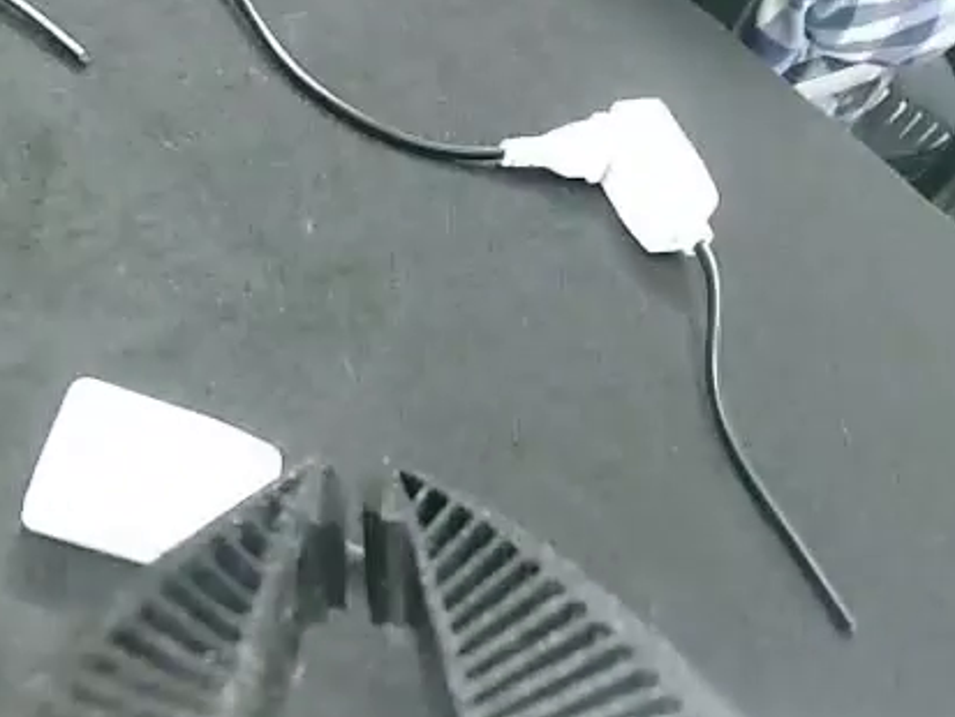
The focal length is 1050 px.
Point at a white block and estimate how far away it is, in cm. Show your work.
Location: (144, 463)
Edges: (127, 561), (178, 408)
Size in the image = √((178 − 127)² + (561 − 408)²) = 161 px
Real size ≈ 3.8 cm
Depth = focal length × real size / size in the image = 1050 × 3.8 / 161 = 24.8 cm
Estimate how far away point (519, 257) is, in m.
0.334
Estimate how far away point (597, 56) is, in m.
0.421
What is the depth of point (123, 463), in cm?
23.6
